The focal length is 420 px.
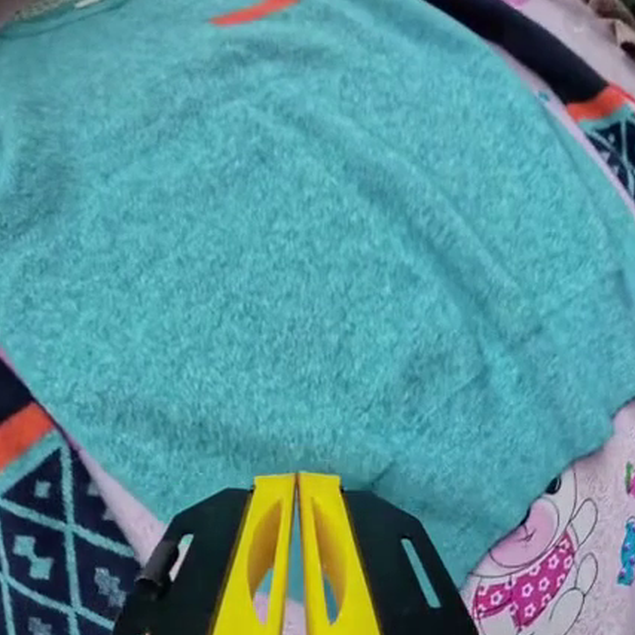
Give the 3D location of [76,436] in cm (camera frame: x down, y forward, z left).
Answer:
(5.4, 19.4, 12.8)

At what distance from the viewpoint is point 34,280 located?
22.3 centimetres

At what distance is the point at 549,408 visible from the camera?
23.2cm

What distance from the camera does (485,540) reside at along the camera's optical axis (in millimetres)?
199

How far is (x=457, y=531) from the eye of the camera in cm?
19.8

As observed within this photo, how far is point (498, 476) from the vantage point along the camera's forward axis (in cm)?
21.1

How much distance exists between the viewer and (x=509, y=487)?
21.1cm

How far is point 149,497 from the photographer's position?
0.188 meters

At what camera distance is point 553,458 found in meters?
0.223

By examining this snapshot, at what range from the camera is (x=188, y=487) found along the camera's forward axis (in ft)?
0.613
